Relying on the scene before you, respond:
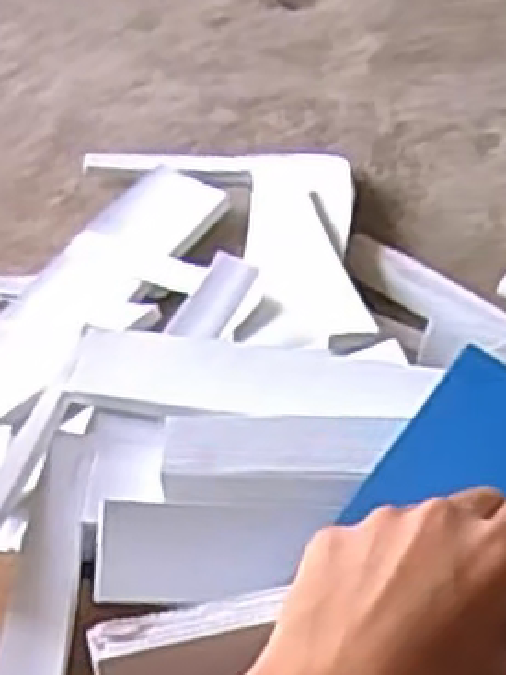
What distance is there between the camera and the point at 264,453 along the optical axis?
738 millimetres

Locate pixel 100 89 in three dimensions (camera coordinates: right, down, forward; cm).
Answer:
(-14.3, -23.0, 120.7)

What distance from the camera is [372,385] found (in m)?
0.771

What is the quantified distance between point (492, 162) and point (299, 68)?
0.225 meters

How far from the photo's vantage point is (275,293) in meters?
0.953

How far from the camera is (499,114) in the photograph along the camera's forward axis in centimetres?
115.7

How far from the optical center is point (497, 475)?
0.701m

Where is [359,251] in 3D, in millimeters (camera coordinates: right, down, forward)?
(87, -68, 1015)

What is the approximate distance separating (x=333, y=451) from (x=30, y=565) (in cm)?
19.2

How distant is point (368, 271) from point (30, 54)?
1.489ft

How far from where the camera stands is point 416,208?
1072 millimetres

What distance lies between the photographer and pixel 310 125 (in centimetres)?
116.6

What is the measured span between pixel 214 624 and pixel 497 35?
98.6 centimetres

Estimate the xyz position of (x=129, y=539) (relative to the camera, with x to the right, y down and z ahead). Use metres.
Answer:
(-0.072, 0.118, 0.711)

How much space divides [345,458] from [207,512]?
90mm

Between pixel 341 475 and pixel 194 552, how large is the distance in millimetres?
101

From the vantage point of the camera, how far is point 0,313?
0.993 meters

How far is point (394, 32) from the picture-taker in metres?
1.262
